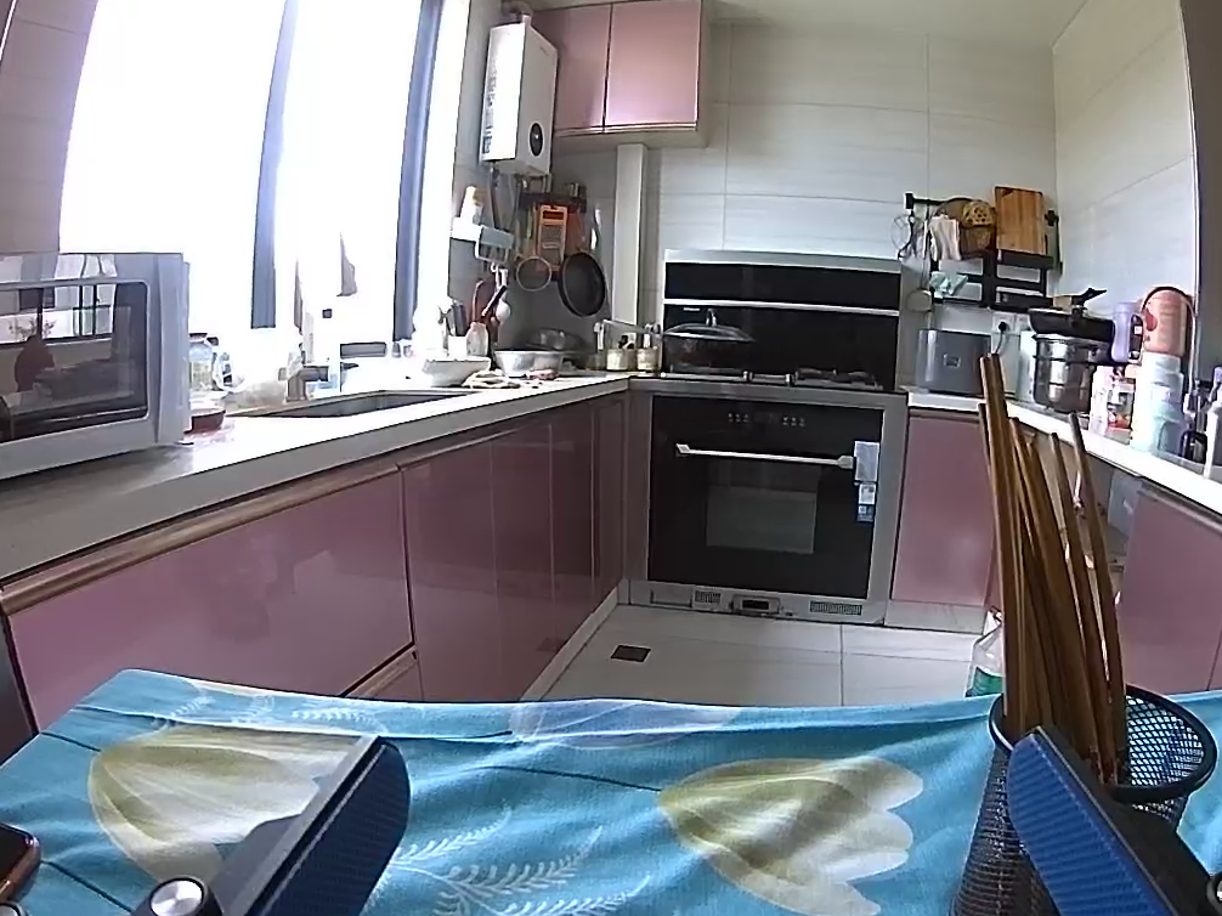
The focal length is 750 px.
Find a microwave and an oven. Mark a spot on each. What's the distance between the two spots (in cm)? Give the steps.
Microwave: at (75, 341), depth: about 60.6 cm
Oven: at (776, 484), depth: about 243.6 cm
Difference in the image plane: about 95.1 cm
Depth difference = 243.6 - 60.6 = 183.0 cm
Total distance = sqrt(difference in the image plane^2 + depth difference^2) = sqrt(95.1^2 + 183.0^2) = 206.2 cm
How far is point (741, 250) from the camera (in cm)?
279.4
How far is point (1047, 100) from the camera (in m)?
2.435
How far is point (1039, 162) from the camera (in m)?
2.514
